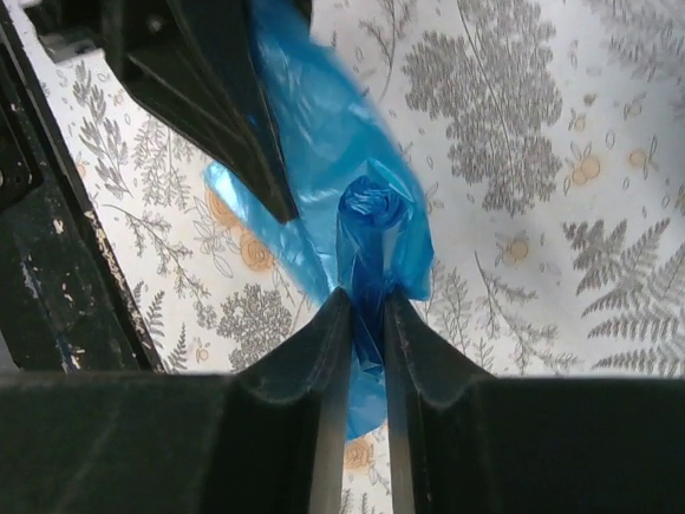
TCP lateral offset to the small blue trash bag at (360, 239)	0.2 centimeters to the left
